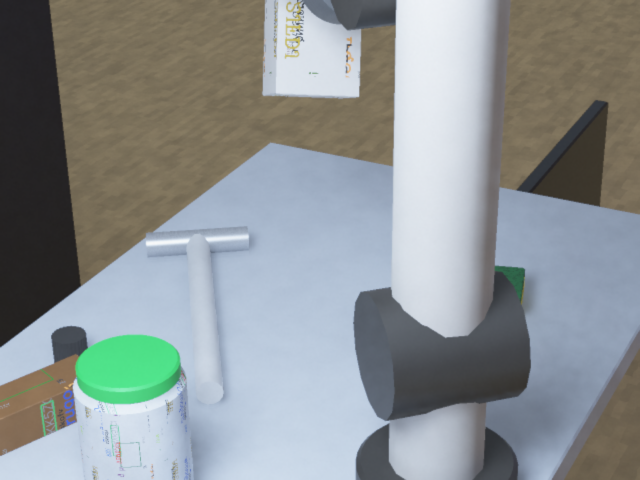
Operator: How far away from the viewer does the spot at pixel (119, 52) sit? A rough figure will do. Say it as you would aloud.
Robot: Four hundred forty-two centimetres.
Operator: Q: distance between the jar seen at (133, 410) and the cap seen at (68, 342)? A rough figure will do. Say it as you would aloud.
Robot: Twenty-seven centimetres.
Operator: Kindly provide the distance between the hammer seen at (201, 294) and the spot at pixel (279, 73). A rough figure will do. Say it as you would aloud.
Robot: Twenty-six centimetres.
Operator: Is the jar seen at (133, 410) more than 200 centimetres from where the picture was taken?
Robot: No.
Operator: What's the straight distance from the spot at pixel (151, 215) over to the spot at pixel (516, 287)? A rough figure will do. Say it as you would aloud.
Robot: Two hundred ten centimetres.
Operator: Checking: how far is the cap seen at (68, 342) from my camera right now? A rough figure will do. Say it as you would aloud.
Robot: One hundred thirty-one centimetres.
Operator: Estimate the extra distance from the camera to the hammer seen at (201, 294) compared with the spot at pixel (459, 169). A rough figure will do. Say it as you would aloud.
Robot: Forty-three centimetres.
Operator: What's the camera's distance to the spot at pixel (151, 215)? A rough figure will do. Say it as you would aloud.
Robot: Three hundred forty centimetres.
